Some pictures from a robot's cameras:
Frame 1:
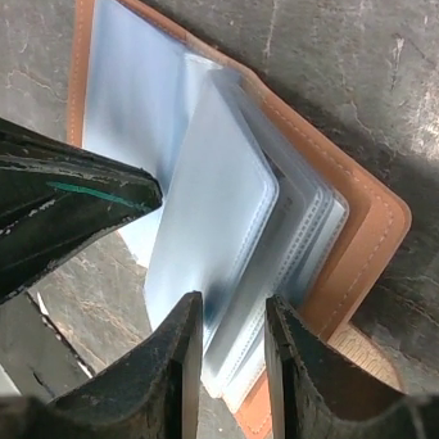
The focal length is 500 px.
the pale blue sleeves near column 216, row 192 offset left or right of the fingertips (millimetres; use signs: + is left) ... 4
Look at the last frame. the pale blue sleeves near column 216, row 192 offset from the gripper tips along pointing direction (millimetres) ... 26
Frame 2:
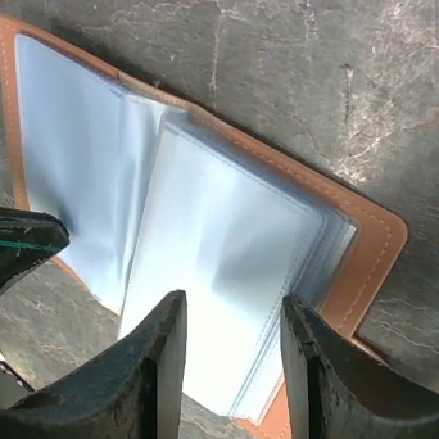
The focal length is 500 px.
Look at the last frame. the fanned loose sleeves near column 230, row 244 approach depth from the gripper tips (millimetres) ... 13
